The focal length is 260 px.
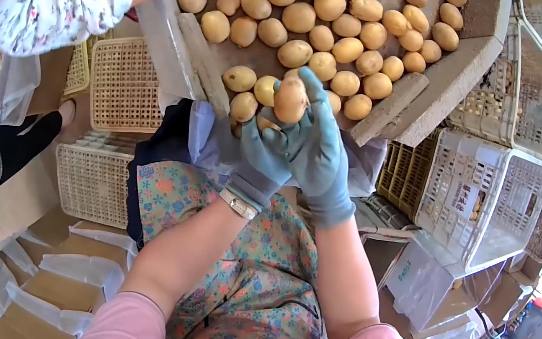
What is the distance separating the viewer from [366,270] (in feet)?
1.117

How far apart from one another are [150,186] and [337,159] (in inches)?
10.97

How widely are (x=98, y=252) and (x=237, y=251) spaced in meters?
0.597

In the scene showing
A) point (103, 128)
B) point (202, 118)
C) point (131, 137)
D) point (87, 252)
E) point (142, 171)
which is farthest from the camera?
point (131, 137)

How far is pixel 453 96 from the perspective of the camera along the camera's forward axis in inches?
12.26

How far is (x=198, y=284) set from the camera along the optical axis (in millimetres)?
411

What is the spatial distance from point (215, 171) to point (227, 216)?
181 millimetres

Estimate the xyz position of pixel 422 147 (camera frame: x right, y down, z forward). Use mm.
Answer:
(533, -70, 799)

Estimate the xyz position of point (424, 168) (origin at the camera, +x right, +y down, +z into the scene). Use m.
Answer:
(0.530, 0.003, 0.781)

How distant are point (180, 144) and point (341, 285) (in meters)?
0.411

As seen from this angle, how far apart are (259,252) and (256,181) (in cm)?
28.5

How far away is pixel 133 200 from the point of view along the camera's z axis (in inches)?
15.14

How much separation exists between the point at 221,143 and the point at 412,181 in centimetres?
67.6

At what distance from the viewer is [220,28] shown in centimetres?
32.6

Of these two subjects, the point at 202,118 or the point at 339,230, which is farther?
the point at 202,118

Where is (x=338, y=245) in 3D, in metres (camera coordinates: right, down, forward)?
(0.095, 0.105, 0.342)

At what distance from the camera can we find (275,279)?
52.3 centimetres

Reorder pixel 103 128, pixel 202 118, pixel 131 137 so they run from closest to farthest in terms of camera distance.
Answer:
pixel 202 118 < pixel 103 128 < pixel 131 137

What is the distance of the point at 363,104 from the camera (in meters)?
0.392

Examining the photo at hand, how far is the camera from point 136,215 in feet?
1.265

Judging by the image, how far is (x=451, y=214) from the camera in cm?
62.4

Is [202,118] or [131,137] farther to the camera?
[131,137]
